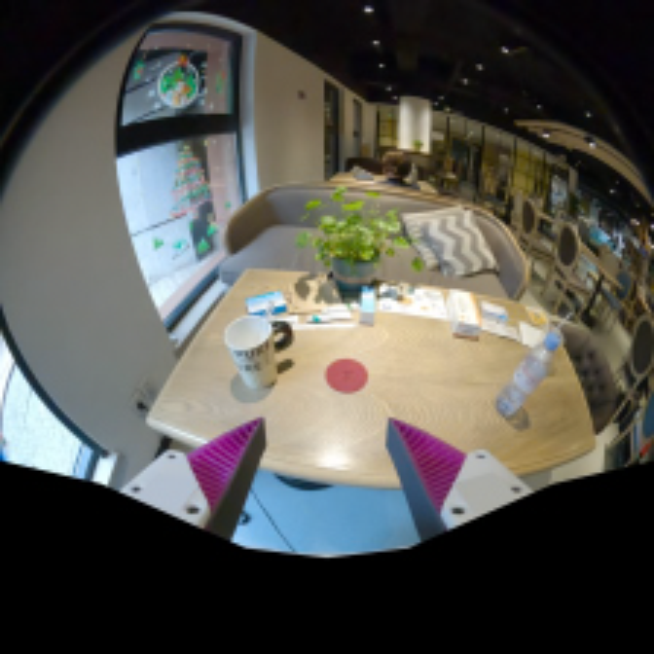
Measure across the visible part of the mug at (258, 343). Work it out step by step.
Real size ≈ 14.0 cm
Edges: (258, 316), (258, 386)
Size in pixels = 386 - 316 = 70 px
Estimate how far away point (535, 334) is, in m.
0.638
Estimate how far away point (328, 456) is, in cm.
40.4
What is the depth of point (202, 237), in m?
1.426
